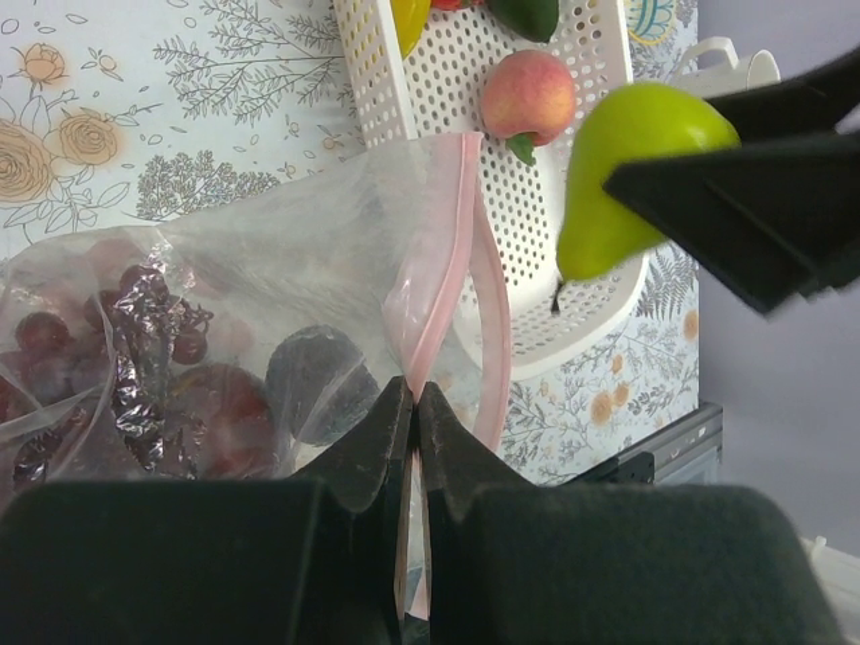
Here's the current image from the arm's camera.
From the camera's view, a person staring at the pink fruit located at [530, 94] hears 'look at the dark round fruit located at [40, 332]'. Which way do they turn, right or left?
Left

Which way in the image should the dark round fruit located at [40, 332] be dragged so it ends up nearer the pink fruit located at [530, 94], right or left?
Right

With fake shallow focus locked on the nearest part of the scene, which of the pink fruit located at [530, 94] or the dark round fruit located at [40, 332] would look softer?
The pink fruit

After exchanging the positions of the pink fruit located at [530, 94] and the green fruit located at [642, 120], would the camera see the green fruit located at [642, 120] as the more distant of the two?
Yes

